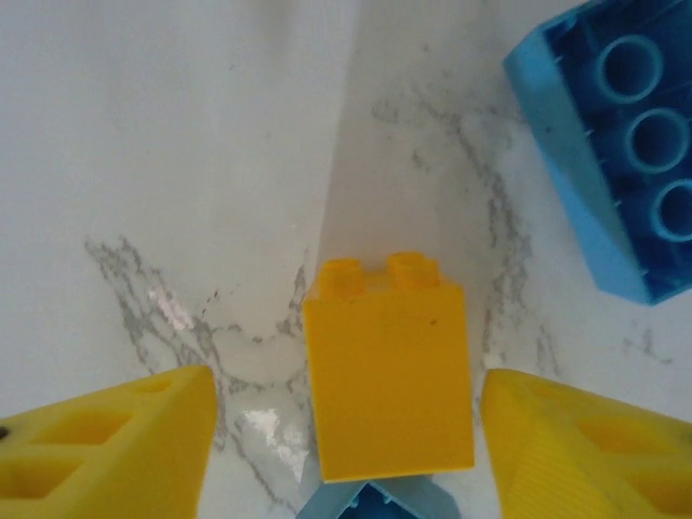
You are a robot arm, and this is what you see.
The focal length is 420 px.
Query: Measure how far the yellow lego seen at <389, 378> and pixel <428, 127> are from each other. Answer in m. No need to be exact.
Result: From the yellow lego seen at <389, 378> to pixel <428, 127> it is 0.06 m.
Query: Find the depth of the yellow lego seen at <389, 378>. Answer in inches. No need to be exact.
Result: The yellow lego seen at <389, 378> sits 3 in from the camera.
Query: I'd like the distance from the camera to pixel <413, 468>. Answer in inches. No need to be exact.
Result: Pixel <413, 468> sits 3 in from the camera.
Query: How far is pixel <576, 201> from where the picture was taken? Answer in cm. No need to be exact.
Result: In camera coordinates, pixel <576, 201> has a depth of 10 cm.
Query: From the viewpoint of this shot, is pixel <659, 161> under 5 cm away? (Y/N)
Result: N
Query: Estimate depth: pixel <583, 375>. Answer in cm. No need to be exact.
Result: From where the picture was taken, pixel <583, 375> is about 12 cm away.
